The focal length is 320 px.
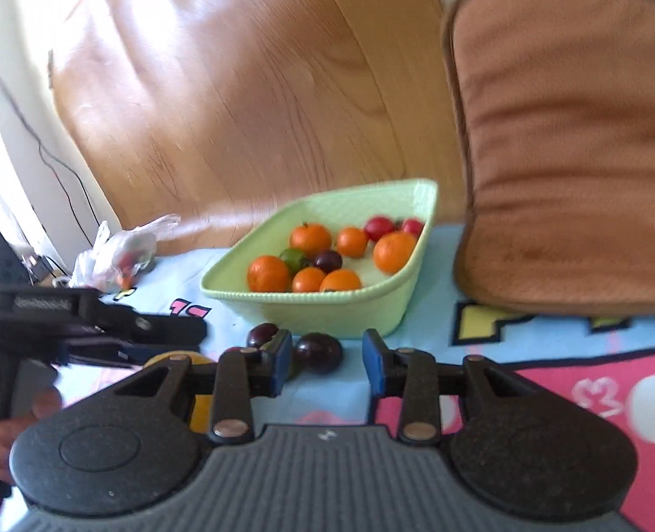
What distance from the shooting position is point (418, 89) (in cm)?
26.2

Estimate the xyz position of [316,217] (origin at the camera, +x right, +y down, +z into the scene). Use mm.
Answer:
(-11, -52, 340)

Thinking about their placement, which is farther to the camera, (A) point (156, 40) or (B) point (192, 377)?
(A) point (156, 40)

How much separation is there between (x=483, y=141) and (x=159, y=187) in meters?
0.513

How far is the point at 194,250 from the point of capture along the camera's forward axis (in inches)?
18.99

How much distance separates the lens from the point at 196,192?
475 millimetres

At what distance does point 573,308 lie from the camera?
0.467 feet

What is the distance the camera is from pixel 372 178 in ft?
1.140

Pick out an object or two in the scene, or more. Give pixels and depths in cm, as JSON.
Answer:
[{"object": "wooden board", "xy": [246, 106], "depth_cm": 33.3}, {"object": "white plastic bag", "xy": [118, 252], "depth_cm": 45.6}, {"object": "pale green bowl", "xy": [315, 314], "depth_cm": 18.6}, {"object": "brown cushion", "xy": [568, 157], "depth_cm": 21.6}]

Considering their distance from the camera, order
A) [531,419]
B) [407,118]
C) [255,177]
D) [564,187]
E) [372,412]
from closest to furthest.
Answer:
1. [531,419]
2. [372,412]
3. [564,187]
4. [407,118]
5. [255,177]

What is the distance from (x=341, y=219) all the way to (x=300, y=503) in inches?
11.91

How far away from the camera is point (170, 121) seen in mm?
391

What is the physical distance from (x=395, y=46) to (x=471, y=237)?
188 mm

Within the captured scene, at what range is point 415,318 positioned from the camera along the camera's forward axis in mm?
203

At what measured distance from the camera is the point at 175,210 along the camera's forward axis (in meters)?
0.527

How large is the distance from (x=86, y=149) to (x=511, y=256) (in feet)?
2.574

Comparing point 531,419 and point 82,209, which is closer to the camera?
point 531,419

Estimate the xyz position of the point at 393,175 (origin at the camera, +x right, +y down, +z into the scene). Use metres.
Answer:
(0.072, -0.099, 0.336)
